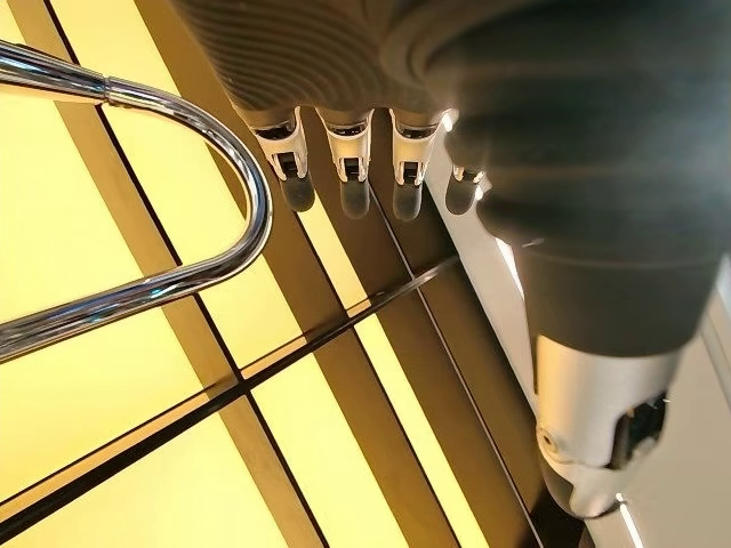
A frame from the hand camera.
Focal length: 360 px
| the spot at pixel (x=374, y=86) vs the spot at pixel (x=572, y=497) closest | the spot at pixel (x=374, y=86) |
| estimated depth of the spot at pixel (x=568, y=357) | 6.5 centimetres |
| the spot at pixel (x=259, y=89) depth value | 7.3 centimetres |
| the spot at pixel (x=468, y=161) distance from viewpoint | 5.9 centimetres |
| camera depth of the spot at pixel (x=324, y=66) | 6.3 centimetres |
